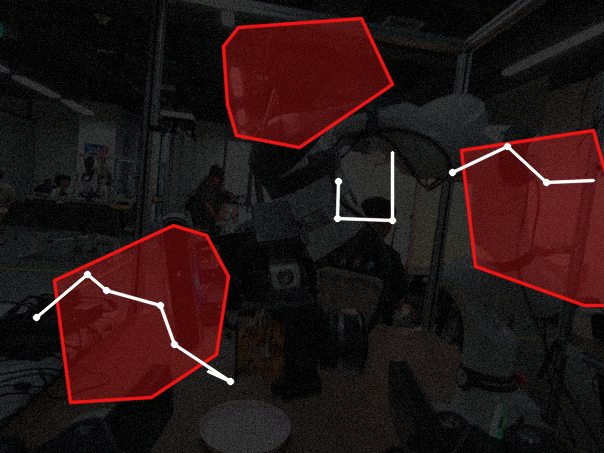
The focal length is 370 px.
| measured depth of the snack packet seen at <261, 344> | 24.5 centimetres. |
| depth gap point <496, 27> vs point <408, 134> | 81.9 centimetres. |
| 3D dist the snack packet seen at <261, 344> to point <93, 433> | 14.9 centimetres. |
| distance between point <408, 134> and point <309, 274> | 36.5 centimetres. |
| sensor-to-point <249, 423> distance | 77.9 centimetres. |
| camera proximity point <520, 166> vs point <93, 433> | Point <93, 433>. |
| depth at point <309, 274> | 29.3 centimetres. |
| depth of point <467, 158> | 63.4 centimetres. |
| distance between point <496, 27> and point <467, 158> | 109.1 centimetres. |
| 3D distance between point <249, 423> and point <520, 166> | 72.7 centimetres. |
